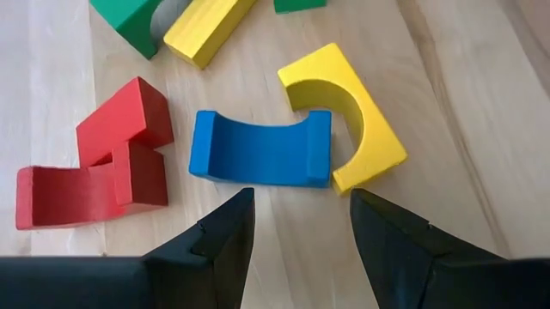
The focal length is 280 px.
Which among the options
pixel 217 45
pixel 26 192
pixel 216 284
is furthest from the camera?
pixel 217 45

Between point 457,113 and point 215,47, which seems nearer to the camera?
point 457,113

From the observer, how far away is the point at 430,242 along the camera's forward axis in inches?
2.51

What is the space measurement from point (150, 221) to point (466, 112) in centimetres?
16.9

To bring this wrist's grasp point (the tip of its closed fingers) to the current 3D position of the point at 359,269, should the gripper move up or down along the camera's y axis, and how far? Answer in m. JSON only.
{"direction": "down", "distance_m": 0.033}

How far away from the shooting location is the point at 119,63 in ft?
0.568

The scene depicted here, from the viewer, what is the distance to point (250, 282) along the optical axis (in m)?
0.133

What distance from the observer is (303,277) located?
0.130 m

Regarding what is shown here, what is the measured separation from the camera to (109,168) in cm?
14.7

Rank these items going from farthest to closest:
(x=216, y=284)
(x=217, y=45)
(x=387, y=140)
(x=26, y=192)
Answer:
(x=217, y=45), (x=26, y=192), (x=387, y=140), (x=216, y=284)

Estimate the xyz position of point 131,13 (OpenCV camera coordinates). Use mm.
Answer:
(-77, -75, 144)

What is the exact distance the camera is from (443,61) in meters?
0.142

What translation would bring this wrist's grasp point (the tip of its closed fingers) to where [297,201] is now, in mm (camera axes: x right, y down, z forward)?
(0, 3, 28)

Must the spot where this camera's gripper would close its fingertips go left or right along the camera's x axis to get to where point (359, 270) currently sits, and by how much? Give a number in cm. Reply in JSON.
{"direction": "right", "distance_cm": 2.8}

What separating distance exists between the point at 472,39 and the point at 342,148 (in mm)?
88

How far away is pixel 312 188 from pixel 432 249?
0.079 m

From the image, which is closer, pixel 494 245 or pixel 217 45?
pixel 494 245

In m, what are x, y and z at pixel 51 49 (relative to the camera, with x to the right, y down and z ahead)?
(-0.151, -0.072, 0.184)

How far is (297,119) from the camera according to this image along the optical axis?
0.147 metres

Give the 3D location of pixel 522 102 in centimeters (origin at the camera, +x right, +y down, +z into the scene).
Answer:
(11.7, -2.6, 13.2)

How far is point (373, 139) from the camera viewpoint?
111mm

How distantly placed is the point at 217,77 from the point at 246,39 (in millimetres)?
29

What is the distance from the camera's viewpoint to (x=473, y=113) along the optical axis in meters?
0.134

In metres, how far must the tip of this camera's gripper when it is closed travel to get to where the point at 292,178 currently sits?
0.021

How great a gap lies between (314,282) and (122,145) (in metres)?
0.111

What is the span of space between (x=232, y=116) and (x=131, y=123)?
5.0 centimetres

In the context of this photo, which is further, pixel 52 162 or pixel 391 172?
pixel 52 162
